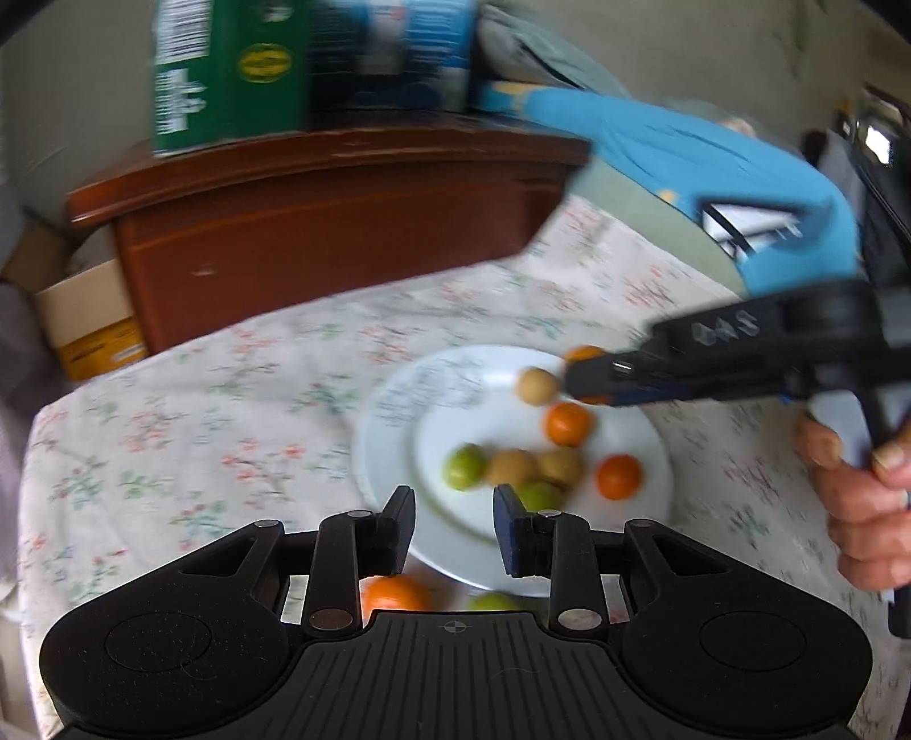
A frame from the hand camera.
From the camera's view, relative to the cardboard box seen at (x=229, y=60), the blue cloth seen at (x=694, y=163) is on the right.
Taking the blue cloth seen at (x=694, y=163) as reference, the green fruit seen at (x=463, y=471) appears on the left side in the photo.
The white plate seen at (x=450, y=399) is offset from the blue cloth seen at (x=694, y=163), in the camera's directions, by 22.3 centimeters left, 21.6 centimeters down and 0.4 centimeters back.
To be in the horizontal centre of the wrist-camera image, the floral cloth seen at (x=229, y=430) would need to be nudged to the right.
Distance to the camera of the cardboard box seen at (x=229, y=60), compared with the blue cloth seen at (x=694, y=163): closer.
